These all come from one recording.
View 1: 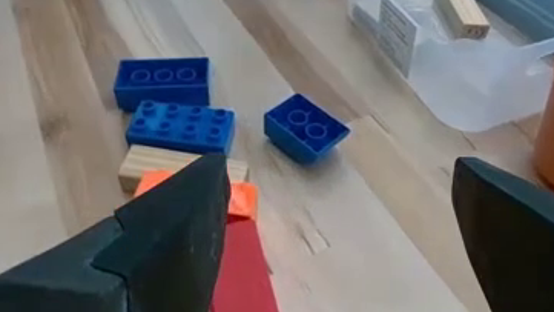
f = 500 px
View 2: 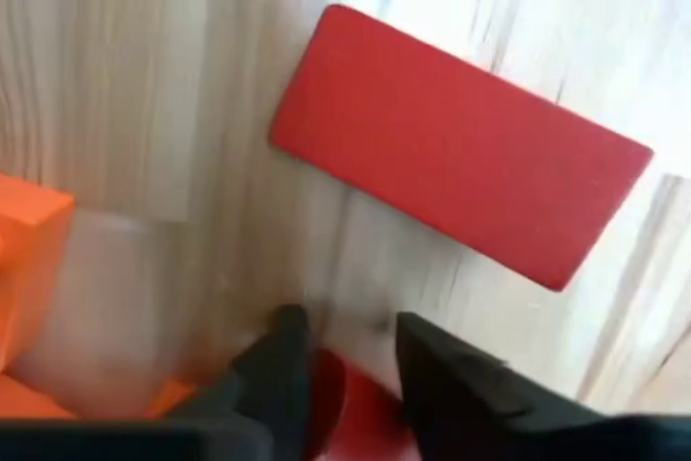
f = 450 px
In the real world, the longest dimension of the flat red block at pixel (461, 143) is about 6.3 centimeters.
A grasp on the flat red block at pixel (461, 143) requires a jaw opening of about 2.8 centimeters.
